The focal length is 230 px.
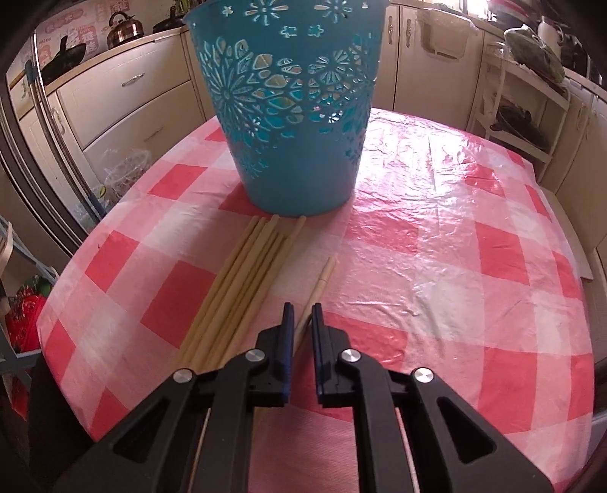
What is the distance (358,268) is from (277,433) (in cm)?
11.0

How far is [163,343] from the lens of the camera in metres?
0.121

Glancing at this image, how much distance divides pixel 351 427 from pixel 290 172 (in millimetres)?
151

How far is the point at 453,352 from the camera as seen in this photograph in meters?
0.106

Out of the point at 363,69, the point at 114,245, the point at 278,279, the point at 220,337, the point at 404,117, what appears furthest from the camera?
the point at 404,117

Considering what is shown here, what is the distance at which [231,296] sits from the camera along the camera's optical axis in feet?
0.457

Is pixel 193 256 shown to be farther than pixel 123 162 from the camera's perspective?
No

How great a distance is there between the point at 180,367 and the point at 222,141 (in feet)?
0.870

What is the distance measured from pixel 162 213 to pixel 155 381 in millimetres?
153

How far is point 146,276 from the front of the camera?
15.1 cm

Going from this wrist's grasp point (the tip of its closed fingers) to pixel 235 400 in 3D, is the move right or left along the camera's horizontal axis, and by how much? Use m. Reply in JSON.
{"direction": "left", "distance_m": 0.021}

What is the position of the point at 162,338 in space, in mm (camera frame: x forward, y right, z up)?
(122, -90, -54)

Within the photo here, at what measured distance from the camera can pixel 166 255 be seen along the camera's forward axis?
0.532 feet

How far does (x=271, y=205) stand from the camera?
0.173 meters

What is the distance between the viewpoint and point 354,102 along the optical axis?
11.0cm

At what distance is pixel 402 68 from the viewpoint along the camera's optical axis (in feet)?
2.274

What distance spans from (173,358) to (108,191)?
856 mm

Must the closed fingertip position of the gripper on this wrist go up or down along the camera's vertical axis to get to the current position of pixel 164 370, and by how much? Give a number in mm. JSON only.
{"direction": "down", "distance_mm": 34}

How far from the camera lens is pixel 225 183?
21.2 centimetres

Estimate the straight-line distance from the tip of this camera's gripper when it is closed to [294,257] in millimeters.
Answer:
44

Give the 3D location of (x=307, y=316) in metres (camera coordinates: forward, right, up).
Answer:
(0.131, 0.002, -0.036)

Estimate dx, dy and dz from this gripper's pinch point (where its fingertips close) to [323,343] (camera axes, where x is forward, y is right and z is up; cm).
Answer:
(-4.0, 0.7, 0.1)

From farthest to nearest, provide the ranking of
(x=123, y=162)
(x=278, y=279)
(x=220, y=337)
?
(x=123, y=162)
(x=278, y=279)
(x=220, y=337)

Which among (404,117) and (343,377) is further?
(404,117)

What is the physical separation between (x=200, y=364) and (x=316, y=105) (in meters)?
0.155

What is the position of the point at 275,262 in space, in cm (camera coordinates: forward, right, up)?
(15.4, -1.9, -0.6)
